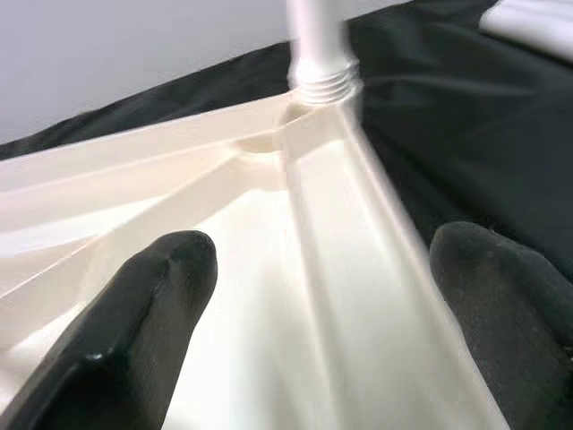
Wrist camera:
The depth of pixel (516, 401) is 6.8 centimeters.
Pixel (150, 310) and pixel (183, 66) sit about 54.5 centimeters from each other.
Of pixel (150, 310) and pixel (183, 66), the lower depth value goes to pixel (150, 310).
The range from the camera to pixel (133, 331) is 5.9 centimeters.
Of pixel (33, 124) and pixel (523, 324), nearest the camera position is pixel (523, 324).
